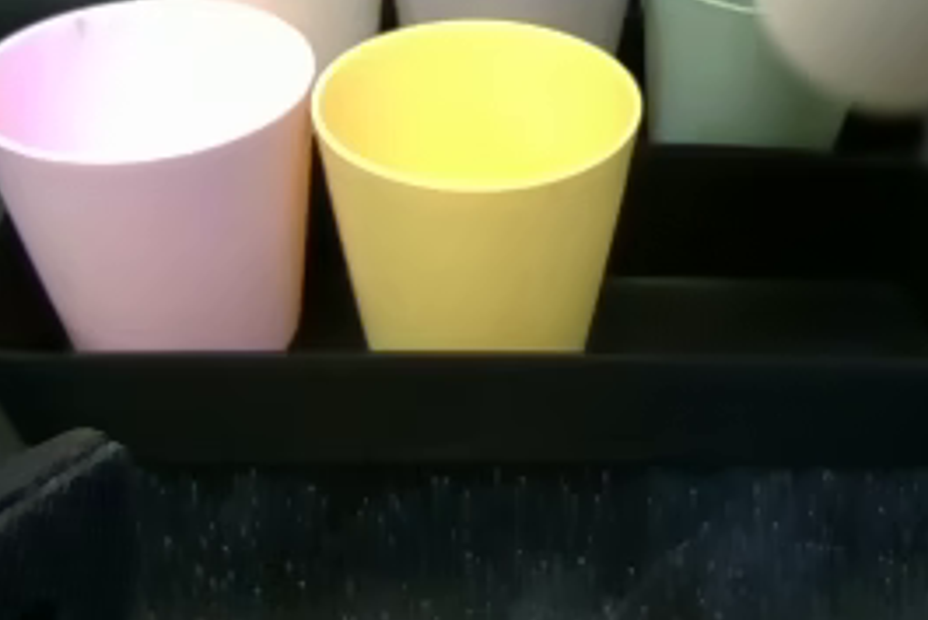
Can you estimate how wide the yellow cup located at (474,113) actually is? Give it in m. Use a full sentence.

The yellow cup located at (474,113) is roughly 0.06 m across.

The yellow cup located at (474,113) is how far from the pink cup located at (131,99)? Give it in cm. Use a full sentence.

The vector from the pink cup located at (131,99) to the yellow cup located at (474,113) has a length of 9 cm.

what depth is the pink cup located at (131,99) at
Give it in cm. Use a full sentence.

From where the picture was taken, the pink cup located at (131,99) is about 28 cm away.

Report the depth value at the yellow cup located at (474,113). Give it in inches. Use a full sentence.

The yellow cup located at (474,113) appears at a camera distance of 12 in.

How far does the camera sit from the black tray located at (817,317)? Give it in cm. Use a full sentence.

From the viewpoint of this photo, the black tray located at (817,317) is 34 cm away.

